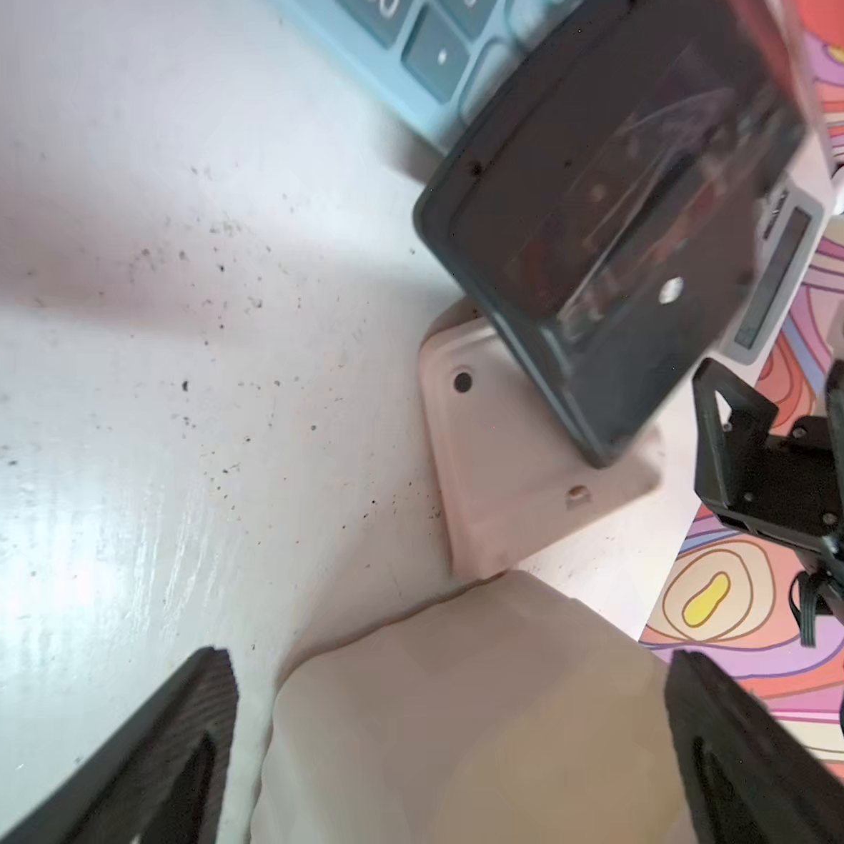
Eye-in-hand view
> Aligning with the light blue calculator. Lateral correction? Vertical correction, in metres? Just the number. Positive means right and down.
[-0.012, -0.111]
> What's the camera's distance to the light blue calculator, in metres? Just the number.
0.127
